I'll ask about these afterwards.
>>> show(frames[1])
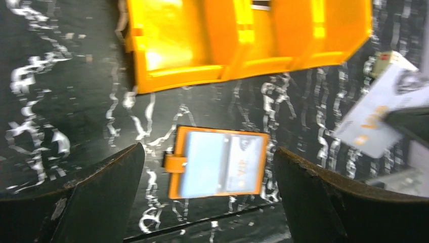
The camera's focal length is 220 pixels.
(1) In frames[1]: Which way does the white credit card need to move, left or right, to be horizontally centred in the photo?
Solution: Left.
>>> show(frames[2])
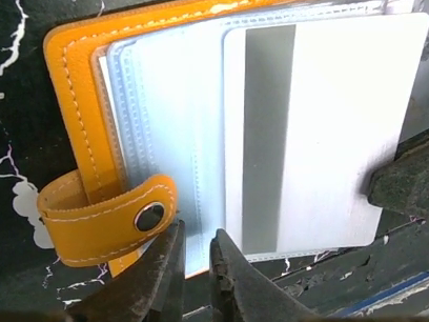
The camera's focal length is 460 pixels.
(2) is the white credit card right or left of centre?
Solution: Right.
